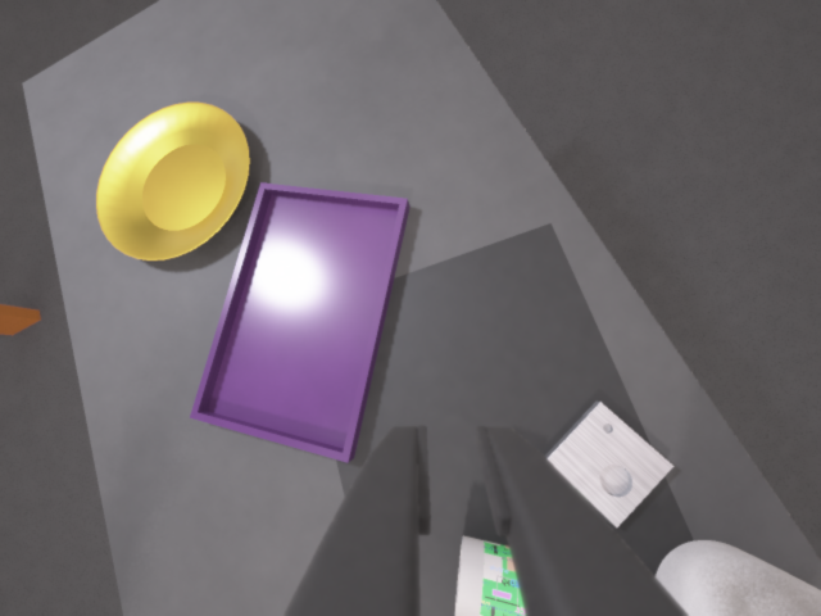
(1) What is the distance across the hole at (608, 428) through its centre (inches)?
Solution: 0.3
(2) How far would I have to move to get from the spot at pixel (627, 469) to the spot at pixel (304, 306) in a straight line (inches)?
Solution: 11.7
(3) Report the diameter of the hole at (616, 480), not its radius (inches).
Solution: 0.9
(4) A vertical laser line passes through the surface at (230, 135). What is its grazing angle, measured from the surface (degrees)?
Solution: 65
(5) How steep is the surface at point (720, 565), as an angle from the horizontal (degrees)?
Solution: 85
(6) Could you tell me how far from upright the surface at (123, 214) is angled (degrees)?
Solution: 65
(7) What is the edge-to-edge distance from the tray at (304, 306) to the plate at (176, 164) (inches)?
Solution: 0.5
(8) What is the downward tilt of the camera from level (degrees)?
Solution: 75
